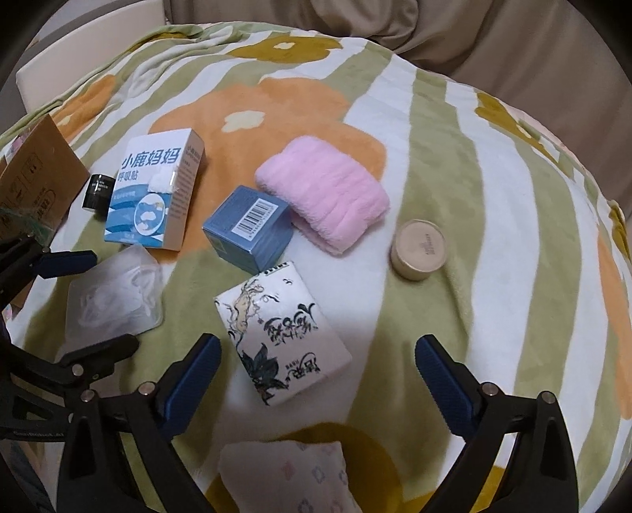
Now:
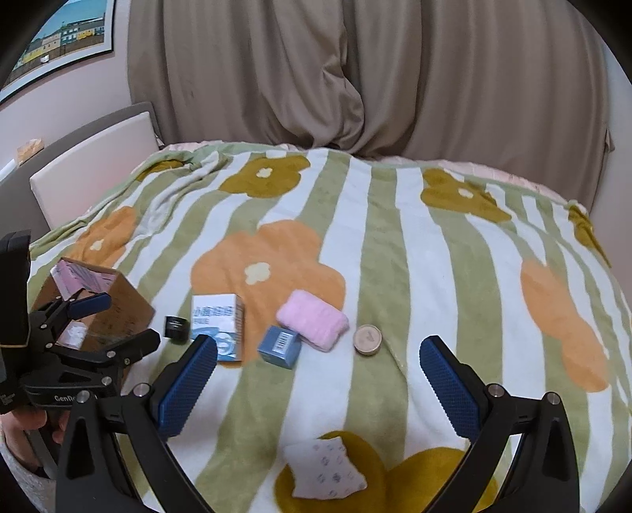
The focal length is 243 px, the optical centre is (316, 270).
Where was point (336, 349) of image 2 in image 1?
[356, 255]
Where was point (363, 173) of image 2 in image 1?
[405, 71]
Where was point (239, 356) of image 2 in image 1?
[176, 241]
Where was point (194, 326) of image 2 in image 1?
[117, 186]
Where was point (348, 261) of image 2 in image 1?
[389, 129]
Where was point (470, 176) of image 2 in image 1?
[524, 122]
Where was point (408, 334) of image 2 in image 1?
[477, 261]
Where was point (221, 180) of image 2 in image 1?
[230, 49]
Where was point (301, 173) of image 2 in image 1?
[330, 50]
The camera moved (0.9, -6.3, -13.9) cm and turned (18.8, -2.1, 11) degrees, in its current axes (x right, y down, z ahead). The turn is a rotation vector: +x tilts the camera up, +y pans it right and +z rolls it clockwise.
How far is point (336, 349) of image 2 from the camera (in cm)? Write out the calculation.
In image 1: (356, 255)
Lens distortion: small
With the camera's turn undone = (356, 255) rotated by (-18.8, 2.1, -11) degrees = (371, 327)
Parallax in x = 371 − 336 = 35 px
Pixels from centre = 371 − 316 = 55 px
Depth = (focal length × move right − pixels from centre × move ahead) / parallax = (243 × 0.9 − 55 × (-13.9)) / 35 = (218.7 − (-764.5)) / 35 = 983.2 / 35 = 28.1 cm
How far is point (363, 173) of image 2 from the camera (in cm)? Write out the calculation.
In image 1: (405, 71)
Lens distortion: too large to triangulate
Depth ≈ 63.0 cm
